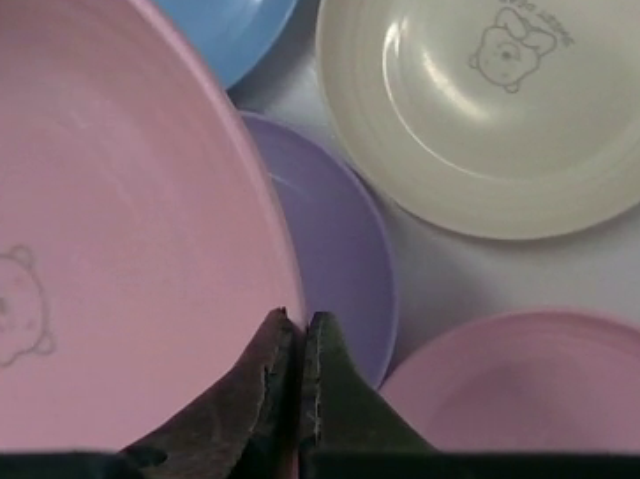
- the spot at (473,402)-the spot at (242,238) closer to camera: The spot at (242,238).
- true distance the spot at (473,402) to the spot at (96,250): 24.5 cm.
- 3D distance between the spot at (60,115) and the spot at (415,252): 23.3 cm.
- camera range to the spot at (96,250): 17.2 cm.
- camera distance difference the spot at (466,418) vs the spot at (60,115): 19.2 cm.
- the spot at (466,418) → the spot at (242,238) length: 24.7 cm.
